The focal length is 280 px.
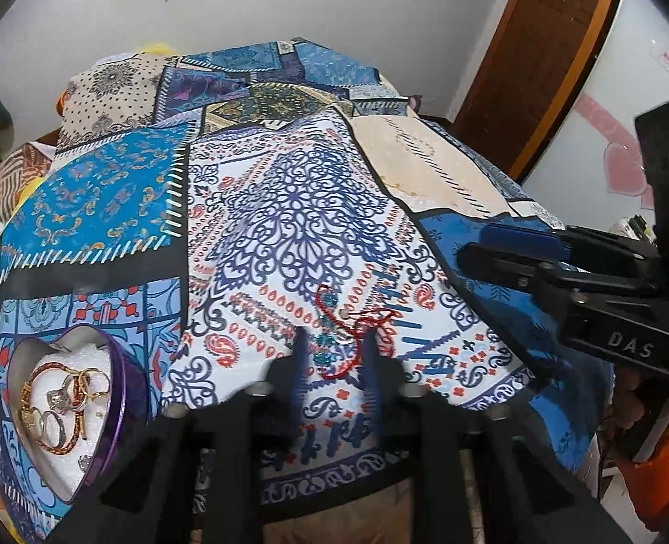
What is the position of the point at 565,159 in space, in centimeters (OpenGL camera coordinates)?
(94.9, 45.8, -77.9)

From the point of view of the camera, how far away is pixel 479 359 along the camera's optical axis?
115mm

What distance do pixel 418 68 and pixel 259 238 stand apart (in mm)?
1964

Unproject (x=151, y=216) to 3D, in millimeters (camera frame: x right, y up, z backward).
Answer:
(-148, 44, -188)

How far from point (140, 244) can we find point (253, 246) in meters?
0.107

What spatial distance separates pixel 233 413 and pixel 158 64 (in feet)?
2.175

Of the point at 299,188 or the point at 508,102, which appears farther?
the point at 508,102

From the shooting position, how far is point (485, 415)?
0.065 m

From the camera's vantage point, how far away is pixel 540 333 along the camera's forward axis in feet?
0.391

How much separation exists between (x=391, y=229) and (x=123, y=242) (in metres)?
0.200

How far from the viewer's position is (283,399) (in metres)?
0.081

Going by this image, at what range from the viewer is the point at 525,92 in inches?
46.23

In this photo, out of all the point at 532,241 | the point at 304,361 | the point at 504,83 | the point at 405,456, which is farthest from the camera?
the point at 504,83

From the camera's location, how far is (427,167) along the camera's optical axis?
10.98 inches

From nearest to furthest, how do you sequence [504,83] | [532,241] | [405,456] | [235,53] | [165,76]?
[405,456] → [532,241] → [165,76] → [235,53] → [504,83]

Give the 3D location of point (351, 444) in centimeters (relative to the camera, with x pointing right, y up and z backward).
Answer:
(0.6, -6.4, -9.0)

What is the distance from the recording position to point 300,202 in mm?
166

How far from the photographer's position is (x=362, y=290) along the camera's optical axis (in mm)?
144

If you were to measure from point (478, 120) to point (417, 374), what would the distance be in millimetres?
2168

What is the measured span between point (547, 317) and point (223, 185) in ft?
0.862

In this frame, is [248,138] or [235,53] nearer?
[248,138]

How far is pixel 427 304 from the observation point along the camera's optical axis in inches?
5.65

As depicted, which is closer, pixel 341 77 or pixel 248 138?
pixel 248 138
